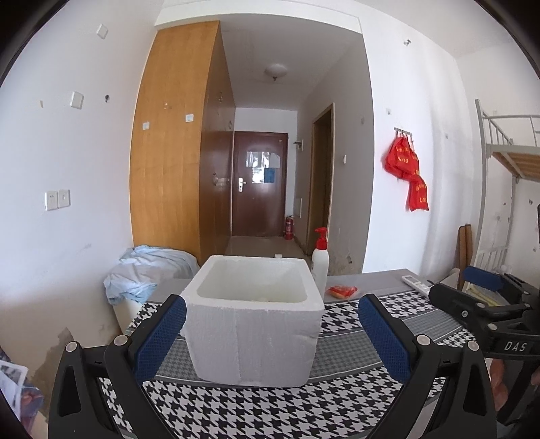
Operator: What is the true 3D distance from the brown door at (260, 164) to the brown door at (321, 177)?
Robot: The distance is about 144.3 cm.
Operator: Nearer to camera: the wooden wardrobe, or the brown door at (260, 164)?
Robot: Pretty sure it's the wooden wardrobe.
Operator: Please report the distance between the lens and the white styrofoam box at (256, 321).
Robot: 22.6 cm, roughly.
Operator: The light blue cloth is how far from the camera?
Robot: The light blue cloth sits about 109.2 cm away.
